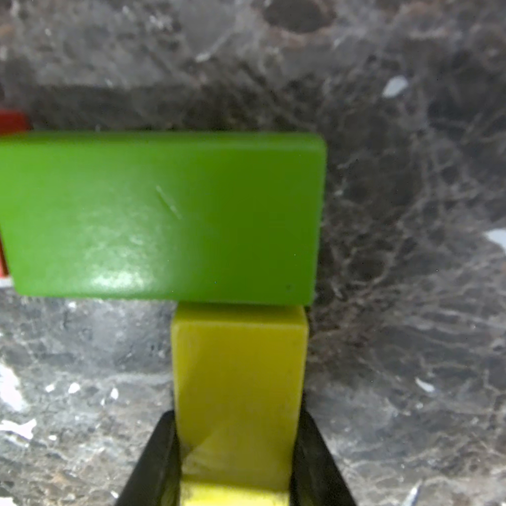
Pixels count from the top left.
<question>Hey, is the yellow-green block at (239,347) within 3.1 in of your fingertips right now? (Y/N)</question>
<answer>Y.</answer>
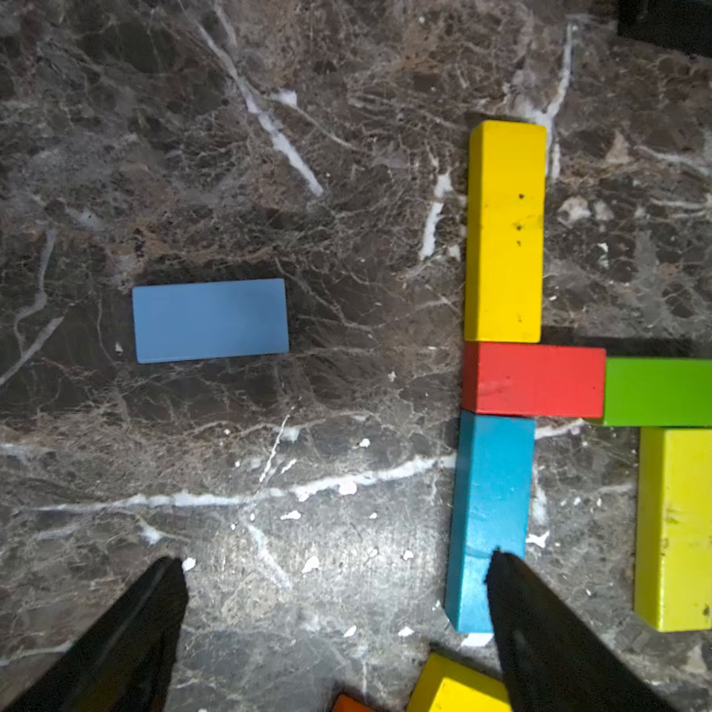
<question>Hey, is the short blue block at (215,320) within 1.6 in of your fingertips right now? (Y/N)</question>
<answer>N.</answer>
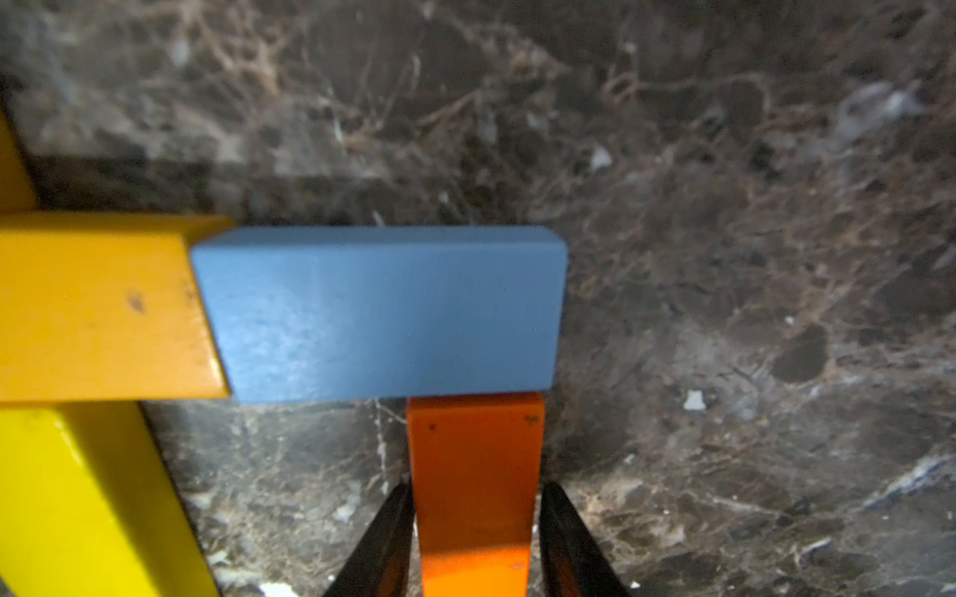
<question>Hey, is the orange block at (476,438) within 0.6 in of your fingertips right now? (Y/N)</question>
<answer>N.</answer>
